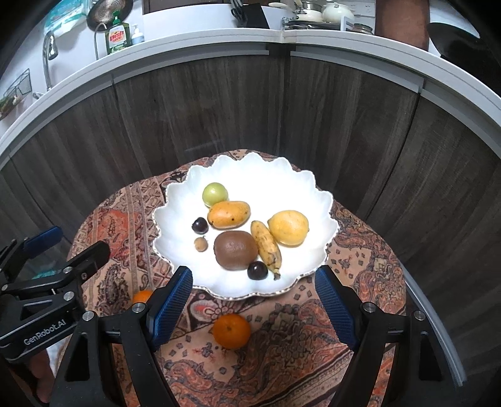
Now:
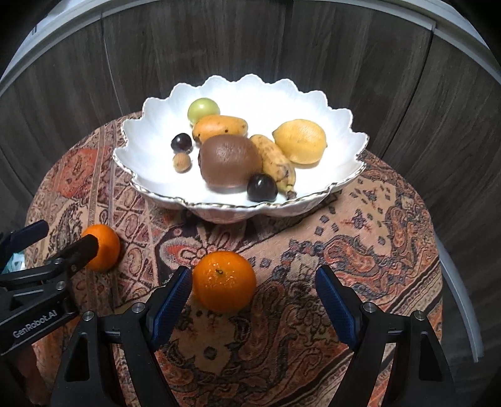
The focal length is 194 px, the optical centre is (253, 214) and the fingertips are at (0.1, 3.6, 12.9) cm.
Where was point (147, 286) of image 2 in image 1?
[183, 330]
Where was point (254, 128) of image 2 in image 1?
[254, 207]
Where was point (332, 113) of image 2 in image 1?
[318, 195]
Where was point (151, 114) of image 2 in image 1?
[173, 198]
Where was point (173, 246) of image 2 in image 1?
[199, 305]
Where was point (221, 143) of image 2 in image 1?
[229, 242]
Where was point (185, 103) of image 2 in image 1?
[200, 184]
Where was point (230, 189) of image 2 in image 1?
[236, 269]
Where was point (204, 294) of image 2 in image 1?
[220, 338]
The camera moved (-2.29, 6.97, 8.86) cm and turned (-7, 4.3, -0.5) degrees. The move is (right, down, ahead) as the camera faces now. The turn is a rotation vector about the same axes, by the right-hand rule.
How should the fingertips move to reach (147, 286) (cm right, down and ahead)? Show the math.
Same point in image 1: (183, 330)
Lens distortion: too large to triangulate
Estimated depth ~ 14.3 cm
Right of the camera ~ -9.3 cm
Down from the camera ~ 6.3 cm
Offset = (right, down, depth) - fingertips = (-9.3, 6.3, 14.3) - (0.1, 3.6, 12.9) = (-9.4, 2.7, 1.4) cm
Would the fingertips close on that exact spot? no
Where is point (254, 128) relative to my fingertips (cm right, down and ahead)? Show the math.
Same point in image 1: (254, 207)
Lens distortion: too large to triangulate
Estimated depth ~ 26.3 cm
Right of the camera ~ 0.1 cm
Down from the camera ~ -12.6 cm
Offset = (right, down, depth) - fingertips = (0.1, -12.6, 26.3) - (0.1, 3.6, 12.9) = (0.0, -16.2, 13.4) cm
Would the fingertips close on that exact spot? no
